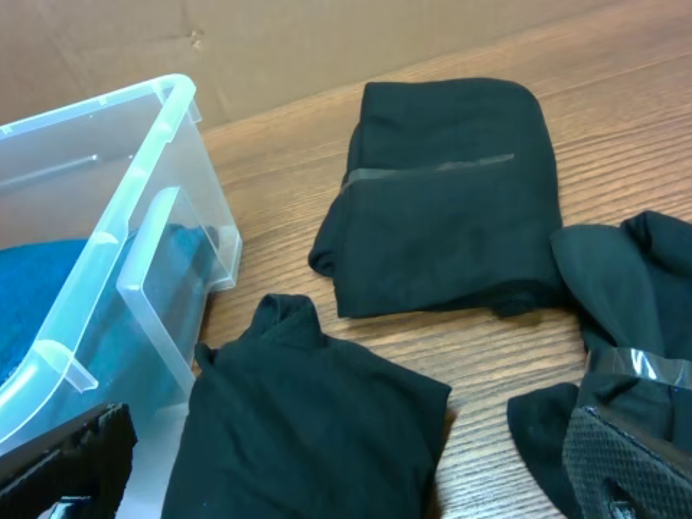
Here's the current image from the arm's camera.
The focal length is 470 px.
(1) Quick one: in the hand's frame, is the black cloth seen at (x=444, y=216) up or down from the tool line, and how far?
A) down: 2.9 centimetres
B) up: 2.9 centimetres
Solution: A)
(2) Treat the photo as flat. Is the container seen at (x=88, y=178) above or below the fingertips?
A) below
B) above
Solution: B)
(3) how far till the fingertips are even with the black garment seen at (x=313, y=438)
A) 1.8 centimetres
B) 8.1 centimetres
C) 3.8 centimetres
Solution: B)
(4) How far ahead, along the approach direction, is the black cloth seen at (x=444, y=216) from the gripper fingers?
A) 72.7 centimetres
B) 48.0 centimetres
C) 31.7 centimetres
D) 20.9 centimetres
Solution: D)
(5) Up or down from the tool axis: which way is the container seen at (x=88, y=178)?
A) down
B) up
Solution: A)
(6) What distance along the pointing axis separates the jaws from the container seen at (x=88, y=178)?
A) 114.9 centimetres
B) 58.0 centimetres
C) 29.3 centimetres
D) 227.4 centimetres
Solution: C)
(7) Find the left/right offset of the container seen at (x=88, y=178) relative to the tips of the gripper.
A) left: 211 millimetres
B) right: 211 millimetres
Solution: A)
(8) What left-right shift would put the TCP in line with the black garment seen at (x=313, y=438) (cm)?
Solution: Left: 1.6 centimetres.
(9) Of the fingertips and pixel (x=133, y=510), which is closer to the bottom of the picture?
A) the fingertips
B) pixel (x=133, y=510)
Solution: B)
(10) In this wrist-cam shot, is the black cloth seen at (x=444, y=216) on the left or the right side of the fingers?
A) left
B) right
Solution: B)
